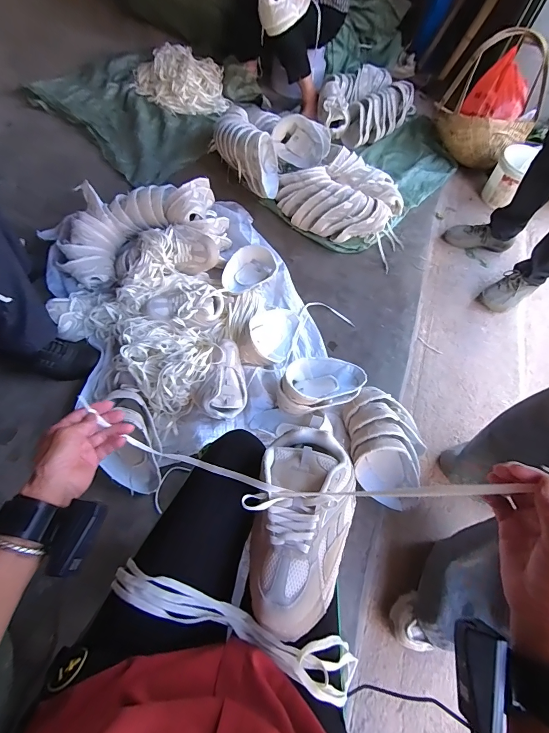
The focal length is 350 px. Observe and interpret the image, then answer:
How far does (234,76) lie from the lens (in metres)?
1.732

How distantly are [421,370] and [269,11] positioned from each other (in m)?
1.519

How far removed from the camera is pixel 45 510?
340 mm

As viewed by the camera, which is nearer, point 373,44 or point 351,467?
point 351,467

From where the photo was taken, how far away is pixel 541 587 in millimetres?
280

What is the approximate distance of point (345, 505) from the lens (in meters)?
0.445

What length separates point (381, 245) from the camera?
1.311 m

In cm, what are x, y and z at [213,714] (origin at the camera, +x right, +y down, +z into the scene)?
(-5.4, 30.9, 30.7)

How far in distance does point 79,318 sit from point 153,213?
42.5 cm

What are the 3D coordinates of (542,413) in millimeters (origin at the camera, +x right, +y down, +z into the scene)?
(514, 90, 663)

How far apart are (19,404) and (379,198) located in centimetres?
137.0

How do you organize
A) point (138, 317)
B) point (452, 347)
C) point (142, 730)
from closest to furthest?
point (142, 730) → point (138, 317) → point (452, 347)

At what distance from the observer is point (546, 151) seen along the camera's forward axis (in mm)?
1049

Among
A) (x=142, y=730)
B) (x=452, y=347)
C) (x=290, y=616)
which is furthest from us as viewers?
(x=452, y=347)

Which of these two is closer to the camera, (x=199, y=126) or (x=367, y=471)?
(x=367, y=471)

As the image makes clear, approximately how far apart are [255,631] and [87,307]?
3.378ft

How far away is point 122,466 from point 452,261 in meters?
1.338

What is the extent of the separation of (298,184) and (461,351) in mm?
837

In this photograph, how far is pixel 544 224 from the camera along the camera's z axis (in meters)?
1.442

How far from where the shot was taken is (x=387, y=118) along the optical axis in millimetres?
1619

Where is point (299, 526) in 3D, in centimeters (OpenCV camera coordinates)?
(3.0, 19.1, 41.2)

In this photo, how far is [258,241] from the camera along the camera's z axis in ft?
4.149

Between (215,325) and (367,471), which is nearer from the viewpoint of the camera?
(367,471)
